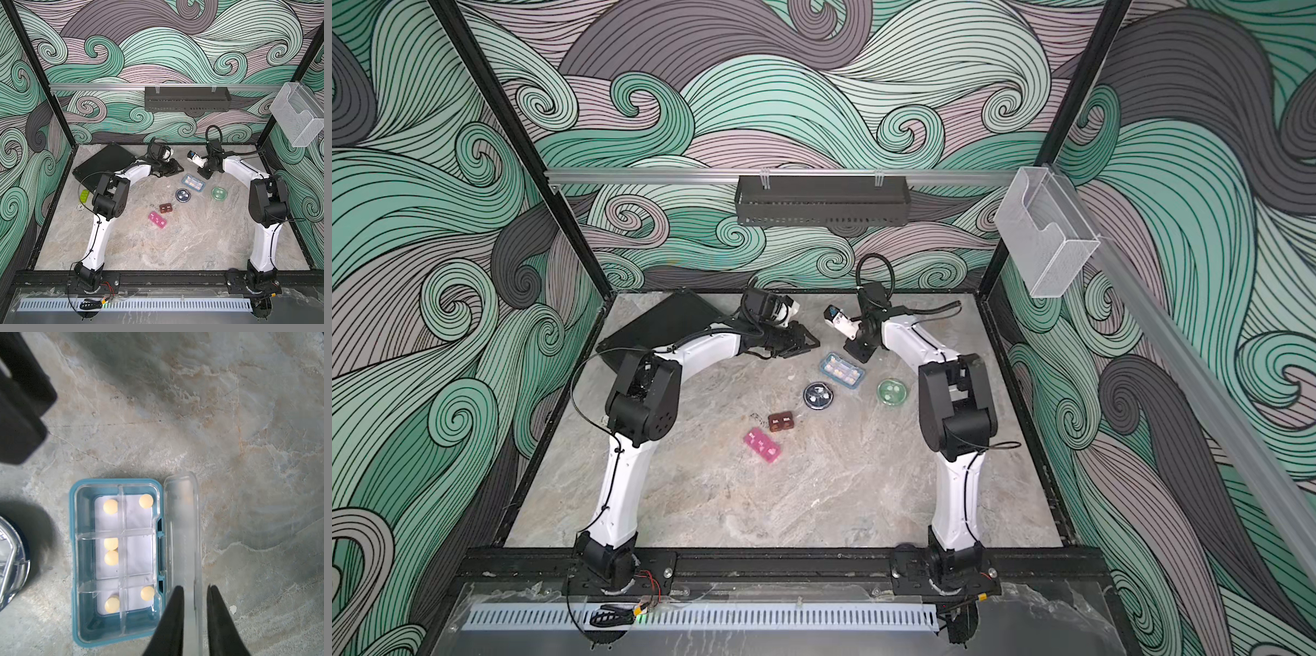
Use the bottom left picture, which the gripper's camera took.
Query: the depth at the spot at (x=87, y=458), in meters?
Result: about 0.160 meters
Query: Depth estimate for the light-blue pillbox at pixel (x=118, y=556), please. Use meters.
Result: about 0.156 meters
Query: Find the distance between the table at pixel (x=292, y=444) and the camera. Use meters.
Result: about 0.179 meters
